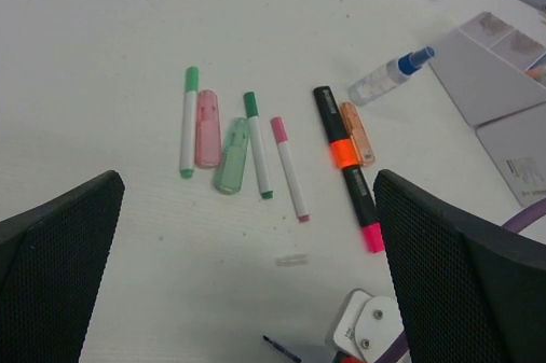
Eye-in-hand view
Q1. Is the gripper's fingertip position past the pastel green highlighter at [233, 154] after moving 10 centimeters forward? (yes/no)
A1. no

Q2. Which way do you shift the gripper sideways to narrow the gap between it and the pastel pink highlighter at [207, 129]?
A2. left

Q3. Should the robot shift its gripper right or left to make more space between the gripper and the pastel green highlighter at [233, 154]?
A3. right

